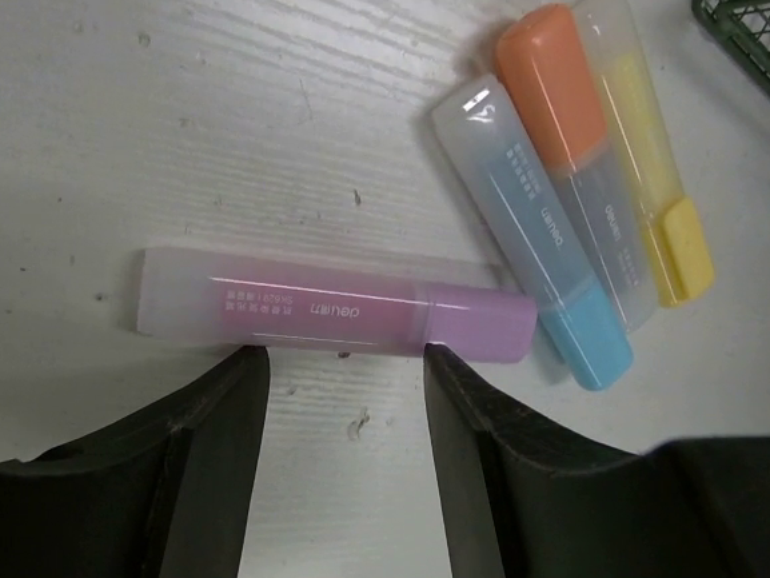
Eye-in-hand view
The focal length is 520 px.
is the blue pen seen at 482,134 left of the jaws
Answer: nope
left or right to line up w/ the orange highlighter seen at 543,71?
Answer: right
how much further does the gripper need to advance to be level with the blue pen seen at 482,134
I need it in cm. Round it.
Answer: approx. 5 centimeters
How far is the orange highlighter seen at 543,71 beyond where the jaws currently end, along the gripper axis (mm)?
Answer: approx. 56 millimeters
